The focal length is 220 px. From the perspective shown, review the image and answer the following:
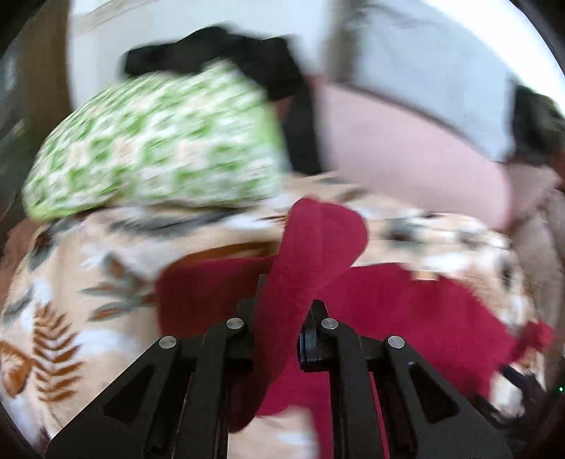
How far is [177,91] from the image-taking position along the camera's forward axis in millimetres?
232

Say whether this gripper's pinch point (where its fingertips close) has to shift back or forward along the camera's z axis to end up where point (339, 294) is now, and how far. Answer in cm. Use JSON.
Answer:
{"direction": "forward", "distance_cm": 12.8}

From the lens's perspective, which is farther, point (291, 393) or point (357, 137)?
point (357, 137)

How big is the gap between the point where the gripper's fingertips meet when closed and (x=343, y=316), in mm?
149

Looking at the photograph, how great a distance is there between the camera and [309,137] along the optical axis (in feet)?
1.16

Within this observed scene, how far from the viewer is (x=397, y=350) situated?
2.32 inches

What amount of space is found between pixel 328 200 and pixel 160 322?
1.079 ft

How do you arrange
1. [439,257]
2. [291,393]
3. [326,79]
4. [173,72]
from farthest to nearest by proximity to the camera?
[326,79], [439,257], [173,72], [291,393]

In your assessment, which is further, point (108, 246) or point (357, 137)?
point (357, 137)

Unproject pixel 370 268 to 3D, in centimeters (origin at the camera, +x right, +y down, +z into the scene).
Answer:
(13.0, 5.2, 28.9)

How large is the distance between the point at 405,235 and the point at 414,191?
97mm

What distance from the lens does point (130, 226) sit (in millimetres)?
272

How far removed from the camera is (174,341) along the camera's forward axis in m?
0.07

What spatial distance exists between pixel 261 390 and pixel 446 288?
14.80 inches

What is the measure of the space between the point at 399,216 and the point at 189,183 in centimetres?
38.2

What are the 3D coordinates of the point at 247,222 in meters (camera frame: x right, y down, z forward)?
(-0.049, -0.014, 0.329)

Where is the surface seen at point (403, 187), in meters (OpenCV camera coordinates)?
(0.249, -0.090, 0.382)

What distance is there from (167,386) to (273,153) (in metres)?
0.32

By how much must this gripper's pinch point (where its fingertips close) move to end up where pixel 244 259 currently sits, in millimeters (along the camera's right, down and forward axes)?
(-41, -2, 122)

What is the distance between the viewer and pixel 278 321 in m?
0.07

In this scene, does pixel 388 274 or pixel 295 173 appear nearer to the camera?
pixel 388 274

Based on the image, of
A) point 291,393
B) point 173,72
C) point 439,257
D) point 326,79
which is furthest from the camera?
point 326,79

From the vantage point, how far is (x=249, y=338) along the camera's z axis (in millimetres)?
73

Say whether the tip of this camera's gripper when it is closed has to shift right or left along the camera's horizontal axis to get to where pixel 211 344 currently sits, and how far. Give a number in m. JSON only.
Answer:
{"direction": "left", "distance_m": 0.023}

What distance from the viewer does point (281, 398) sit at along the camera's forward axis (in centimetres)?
15.3

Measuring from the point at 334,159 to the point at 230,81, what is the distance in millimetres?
225

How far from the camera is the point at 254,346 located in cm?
7.1
